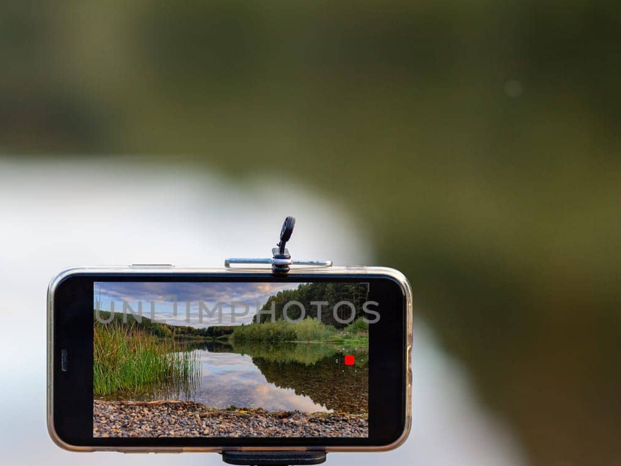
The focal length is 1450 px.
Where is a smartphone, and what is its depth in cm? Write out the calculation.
Pixel: (228, 358)
Edges: (47, 358), (408, 358)
Apparent span = 408 − 47 = 361 px
True span ≈ 14.7 cm
Distance from the camera = focal length × true span / apparent span = 1450 × 14.7 / 361 = 59.0 cm
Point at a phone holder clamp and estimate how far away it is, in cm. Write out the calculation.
Pixel: (280, 254)
Edges: (225, 261), (329, 259)
Apparent span = √((329 − 225)² + (261 − 259)²) = 104 px
True span ≈ 4.1 cm
Distance from the camera = focal length × true span / apparent span = 1450 × 4.1 / 104 = 57.2 cm
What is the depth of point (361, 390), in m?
0.593
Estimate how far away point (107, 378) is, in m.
0.591
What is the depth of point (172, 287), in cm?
59.1
